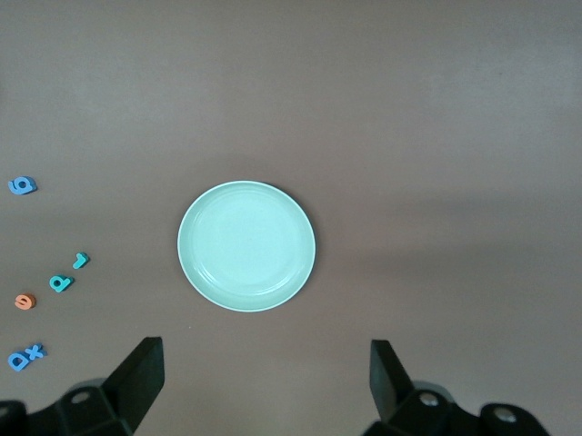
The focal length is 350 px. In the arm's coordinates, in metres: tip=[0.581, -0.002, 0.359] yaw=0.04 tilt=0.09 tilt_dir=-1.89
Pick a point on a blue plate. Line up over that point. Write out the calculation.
Blue plate: pixel (245, 235)
Going straight down, the gripper lands at: (291, 211)
Gap right in the image ≈ -0.068 m
Gap up in the image ≈ -0.037 m
Image right, in the arm's axes = (cos(yaw), sin(yaw)) = (cos(0.04), sin(0.04)) = (0.999, 0.040)
Image up, in the arm's axes = (-sin(yaw), cos(yaw)) = (-0.040, 0.999)
Move = gap right × image right + gap up × image up = -0.068 × (0.999, 0.040) + (-0.037) × (-0.040, 0.999) = (-0.066, -0.040) m
Target = tip + move = (0.581, -0.002) + (-0.066, -0.040) = (0.515, -0.042) m
Distance to move = √((-0.066)² + (-0.040)²) = 0.077 m
Lined up to begin with (within 0.02 m)? 0.077 ≥ 0.02, so no
